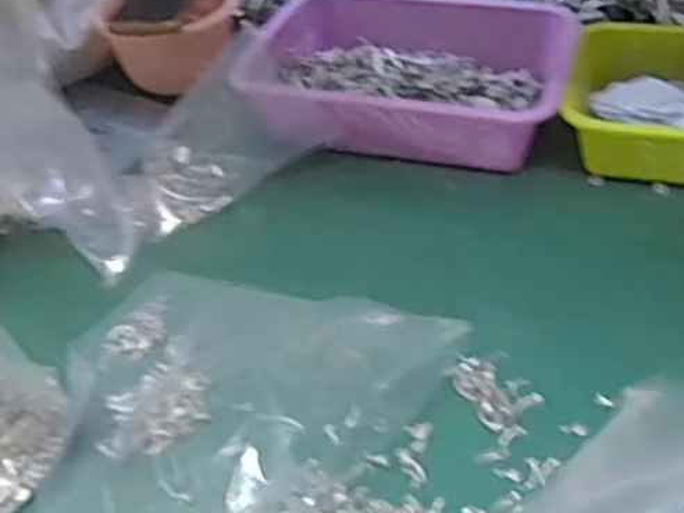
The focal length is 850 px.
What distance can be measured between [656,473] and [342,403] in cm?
20.5

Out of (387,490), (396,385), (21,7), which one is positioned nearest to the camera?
(387,490)

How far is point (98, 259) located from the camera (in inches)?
27.88

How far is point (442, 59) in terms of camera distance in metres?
0.888

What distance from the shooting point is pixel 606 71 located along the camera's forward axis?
32.96 inches

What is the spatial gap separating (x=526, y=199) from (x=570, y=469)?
0.907 feet

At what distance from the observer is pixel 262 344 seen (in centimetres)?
62.1

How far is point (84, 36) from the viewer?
911 millimetres

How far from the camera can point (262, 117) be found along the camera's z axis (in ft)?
2.550

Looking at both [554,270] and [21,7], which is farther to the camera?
[21,7]

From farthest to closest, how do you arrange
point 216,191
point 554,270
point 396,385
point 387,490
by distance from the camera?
point 216,191 → point 554,270 → point 396,385 → point 387,490

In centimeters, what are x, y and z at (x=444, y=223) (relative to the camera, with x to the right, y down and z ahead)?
(8.7, -2.8, 71.7)

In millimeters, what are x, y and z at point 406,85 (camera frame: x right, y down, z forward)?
(64, -168, 829)

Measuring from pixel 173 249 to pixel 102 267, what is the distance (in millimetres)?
61

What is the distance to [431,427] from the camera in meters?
0.554

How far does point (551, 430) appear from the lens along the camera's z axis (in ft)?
1.798

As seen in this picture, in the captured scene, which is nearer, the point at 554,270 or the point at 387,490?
the point at 387,490

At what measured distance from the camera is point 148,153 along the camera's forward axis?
0.810 meters

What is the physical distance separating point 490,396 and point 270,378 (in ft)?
0.498

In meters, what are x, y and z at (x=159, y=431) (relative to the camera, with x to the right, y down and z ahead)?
(-0.120, 0.115, 0.571)

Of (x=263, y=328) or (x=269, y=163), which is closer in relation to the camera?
(x=263, y=328)

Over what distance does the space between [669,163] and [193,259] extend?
420 millimetres

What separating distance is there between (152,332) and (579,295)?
326mm
